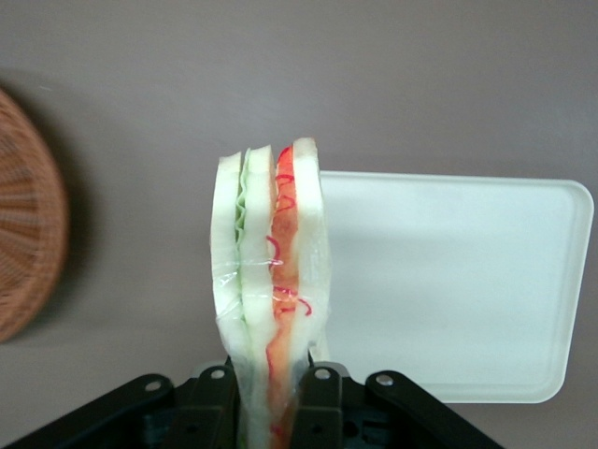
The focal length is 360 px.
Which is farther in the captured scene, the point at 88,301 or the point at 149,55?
the point at 88,301

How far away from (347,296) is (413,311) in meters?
0.078

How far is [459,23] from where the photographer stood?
1.199 feet

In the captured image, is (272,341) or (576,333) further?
(576,333)

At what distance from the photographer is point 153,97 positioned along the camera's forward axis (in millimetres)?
369

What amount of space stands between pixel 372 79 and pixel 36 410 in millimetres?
531

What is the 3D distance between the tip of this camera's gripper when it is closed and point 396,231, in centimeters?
26.6

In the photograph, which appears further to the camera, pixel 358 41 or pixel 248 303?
pixel 358 41

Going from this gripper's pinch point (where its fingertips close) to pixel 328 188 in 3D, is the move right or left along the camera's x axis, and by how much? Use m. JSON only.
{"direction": "right", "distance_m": 0.041}

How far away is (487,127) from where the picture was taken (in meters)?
0.383

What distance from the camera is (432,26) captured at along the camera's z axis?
0.366m

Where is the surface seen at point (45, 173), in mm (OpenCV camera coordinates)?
(-229, -50, 322)

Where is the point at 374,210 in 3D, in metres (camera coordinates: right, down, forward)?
(0.079, -0.020, 0.393)

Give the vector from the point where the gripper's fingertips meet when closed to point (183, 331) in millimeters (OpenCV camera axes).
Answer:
(-122, 64, 248)

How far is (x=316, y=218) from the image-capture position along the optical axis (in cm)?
14.8

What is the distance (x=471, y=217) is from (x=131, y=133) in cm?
37.4

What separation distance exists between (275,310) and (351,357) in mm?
318

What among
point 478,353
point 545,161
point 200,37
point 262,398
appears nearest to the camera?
point 262,398

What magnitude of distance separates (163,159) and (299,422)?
347mm

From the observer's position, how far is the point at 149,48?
36.2 cm

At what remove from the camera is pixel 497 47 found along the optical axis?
370 millimetres

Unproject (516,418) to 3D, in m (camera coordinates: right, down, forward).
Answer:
(0.262, 0.231, 0.440)

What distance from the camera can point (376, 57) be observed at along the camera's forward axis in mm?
369

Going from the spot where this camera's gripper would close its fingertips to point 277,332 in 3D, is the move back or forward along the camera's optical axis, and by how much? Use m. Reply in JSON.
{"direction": "back", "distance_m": 0.033}

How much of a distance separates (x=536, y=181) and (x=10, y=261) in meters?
0.568

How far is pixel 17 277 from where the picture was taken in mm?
378

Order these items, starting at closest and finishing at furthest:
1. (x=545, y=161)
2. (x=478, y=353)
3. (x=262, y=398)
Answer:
(x=262, y=398)
(x=545, y=161)
(x=478, y=353)
